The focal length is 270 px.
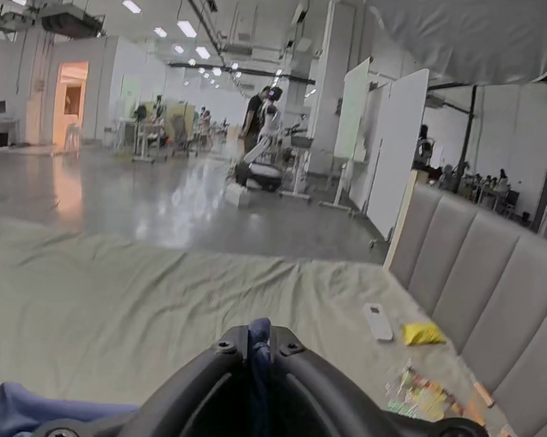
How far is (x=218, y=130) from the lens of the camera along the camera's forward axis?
6701 mm

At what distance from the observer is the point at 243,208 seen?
121.59 inches

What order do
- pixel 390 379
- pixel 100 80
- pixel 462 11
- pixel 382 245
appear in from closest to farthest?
pixel 390 379, pixel 462 11, pixel 382 245, pixel 100 80

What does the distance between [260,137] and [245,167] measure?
496mm

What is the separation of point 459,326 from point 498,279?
0.170m

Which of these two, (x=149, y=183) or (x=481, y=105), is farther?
(x=481, y=105)

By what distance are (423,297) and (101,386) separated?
2.847 feet

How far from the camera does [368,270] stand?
0.975 meters

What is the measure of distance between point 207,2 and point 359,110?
5.888m

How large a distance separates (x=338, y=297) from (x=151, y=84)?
25.715ft

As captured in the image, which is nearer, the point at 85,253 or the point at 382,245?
the point at 85,253

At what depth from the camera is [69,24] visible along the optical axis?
4.083 meters

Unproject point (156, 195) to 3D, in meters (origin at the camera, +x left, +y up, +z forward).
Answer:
(1.411, 0.274, 3.089)

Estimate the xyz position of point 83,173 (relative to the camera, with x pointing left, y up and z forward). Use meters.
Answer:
(3.023, 0.719, 3.619)

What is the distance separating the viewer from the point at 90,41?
196.22 inches

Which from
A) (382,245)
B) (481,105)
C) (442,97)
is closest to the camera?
(382,245)

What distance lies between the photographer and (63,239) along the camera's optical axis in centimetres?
77.5

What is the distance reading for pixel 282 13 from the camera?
5.975 metres

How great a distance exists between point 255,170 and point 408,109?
2.223m

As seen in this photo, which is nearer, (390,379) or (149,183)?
(390,379)

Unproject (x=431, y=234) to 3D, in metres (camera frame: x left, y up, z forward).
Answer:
(-0.495, -0.051, 0.763)

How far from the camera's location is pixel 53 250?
698mm

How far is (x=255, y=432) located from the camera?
8.3 cm
